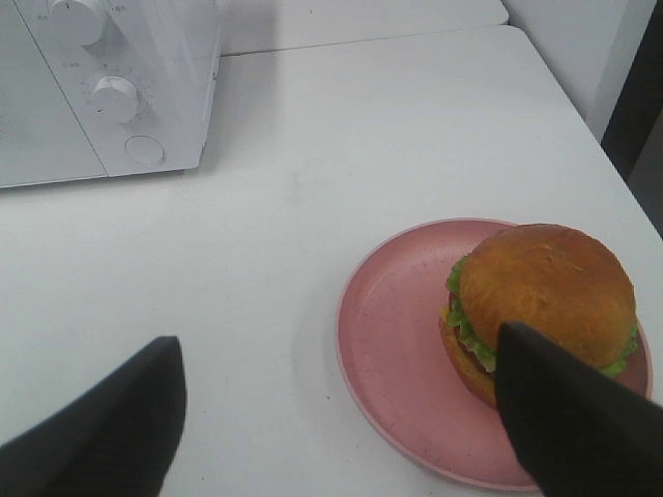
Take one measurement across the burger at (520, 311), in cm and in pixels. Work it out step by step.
Actual size ≈ 12.7 cm
Edge pixels: (441, 332), (632, 284)
Size in pixels = √((632 − 441)² + (332 − 284)²) = 197 px
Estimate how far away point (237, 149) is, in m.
0.570
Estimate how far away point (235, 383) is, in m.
0.383
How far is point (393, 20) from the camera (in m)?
0.739
